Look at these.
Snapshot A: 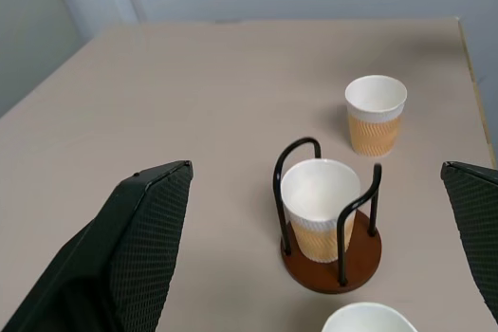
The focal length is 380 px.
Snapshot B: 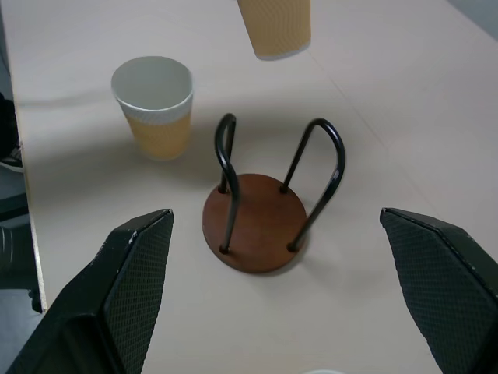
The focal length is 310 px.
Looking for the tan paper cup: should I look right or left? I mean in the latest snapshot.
left
